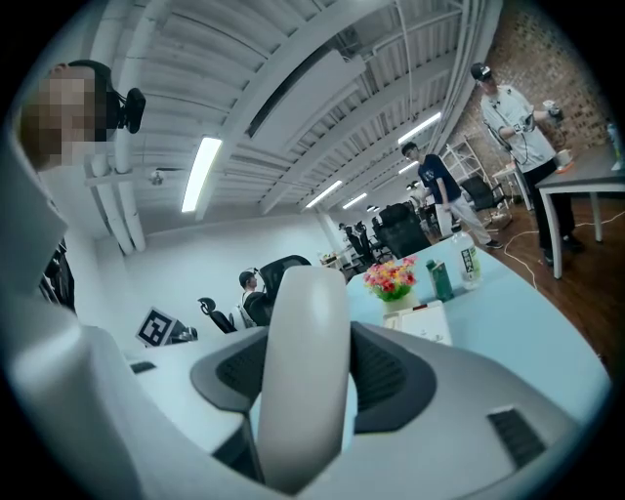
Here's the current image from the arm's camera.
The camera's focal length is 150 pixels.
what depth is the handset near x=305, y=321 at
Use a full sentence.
Along the camera's viewing axis, the handset near x=305, y=321 is 0.3 ft out.
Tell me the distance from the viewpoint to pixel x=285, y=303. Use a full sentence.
From the viewpoint of this photo, pixel x=285, y=303 is 0.3 ft away.
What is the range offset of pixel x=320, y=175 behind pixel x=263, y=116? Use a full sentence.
The range offset of pixel x=320, y=175 beyond pixel x=263, y=116 is 7.5 ft.
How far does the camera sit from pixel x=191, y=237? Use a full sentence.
In camera coordinates, pixel x=191, y=237 has a depth of 7.3 ft.
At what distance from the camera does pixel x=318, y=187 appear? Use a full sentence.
Pixel x=318, y=187 lies at roughly 13.3 ft from the camera.
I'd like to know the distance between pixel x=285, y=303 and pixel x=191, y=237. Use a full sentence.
A string stretched from pixel x=285, y=303 to pixel x=191, y=237 would measure 10.0 ft.
